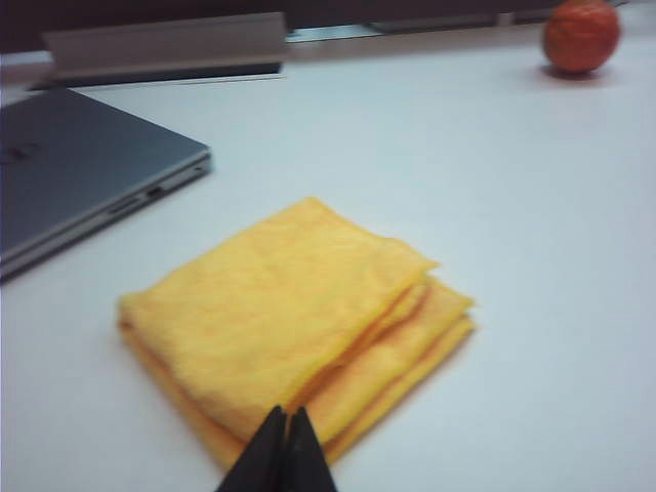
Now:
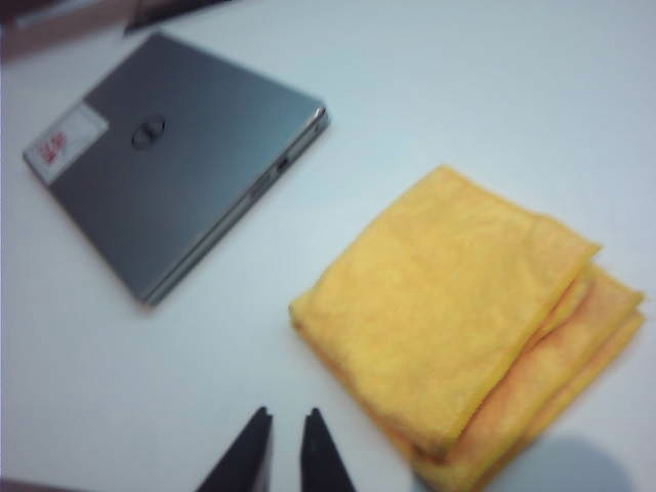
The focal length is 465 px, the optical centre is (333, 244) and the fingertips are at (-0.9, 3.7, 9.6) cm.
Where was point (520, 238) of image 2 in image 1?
[370, 252]
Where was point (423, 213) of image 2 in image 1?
[285, 232]
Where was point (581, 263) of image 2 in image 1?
[420, 272]
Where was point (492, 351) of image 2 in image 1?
[328, 334]
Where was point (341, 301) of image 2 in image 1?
[182, 294]
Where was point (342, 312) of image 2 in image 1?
[180, 302]
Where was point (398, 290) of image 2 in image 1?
[245, 290]
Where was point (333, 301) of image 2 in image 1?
[173, 294]
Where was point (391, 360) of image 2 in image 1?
[221, 345]
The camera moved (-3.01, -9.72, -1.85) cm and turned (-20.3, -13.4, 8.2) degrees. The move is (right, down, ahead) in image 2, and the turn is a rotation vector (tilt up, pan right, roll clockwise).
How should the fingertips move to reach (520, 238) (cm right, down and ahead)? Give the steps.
In image 1: (370, 252)
Lens distortion: small
With the camera's turn undone = (370, 252) rotated by (20.3, 13.4, -8.2) degrees = (479, 62)
Shift in y = 62 - 238 = -176 px
Pixels from centre = 62 - 244 = -182 px
Depth = (focal length * move down - pixels from centre * move ahead) / shift = (465 * (-9.72) - (-182) * (-1.85)) / (-176) = (-4519.8 - 336.7) / (-176) = -4856.5 / (-176) = 27.6 cm
Right of the camera = (x - centre x) * depth / focal length = (520 - 333) * 27.6 / 465 = 11.1 cm
Down from the camera = (y - centre y) * depth / focal length = (238 - 244) * 27.6 / 465 = -0.4 cm
Offset = (right, down, depth) - fingertips = (11.1, -0.4, 27.6) - (-0.9, 3.7, 9.6) = (12.0, -4.1, 18.0) cm
Between the fingers? no
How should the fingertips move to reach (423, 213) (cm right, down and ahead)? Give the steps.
In image 1: (285, 232)
Lens distortion: small
With the camera's turn undone = (285, 232) rotated by (20.3, 13.4, -8.2) degrees = (382, 57)
Shift in y = 57 - 213 = -156 px
Pixels from centre = 57 - 244 = -187 px
Depth = (focal length * move down - pixels from centre * move ahead) / shift = (465 * (-9.72) - (-187) * (-1.85)) / (-156) = (-4519.8 - 345.95) / (-156) = -4865.75 / (-156) = 31.2 cm
Right of the camera = (x - centre x) * depth / focal length = (423 - 333) * 31.2 / 465 = 6.0 cm
Down from the camera = (y - centre y) * depth / focal length = (213 - 244) * 31.2 / 465 = -2.1 cm
Offset = (right, down, depth) - fingertips = (6.0, -2.1, 31.2) - (-0.9, 3.7, 9.6) = (6.9, -5.8, 21.6) cm
Between the fingers? no
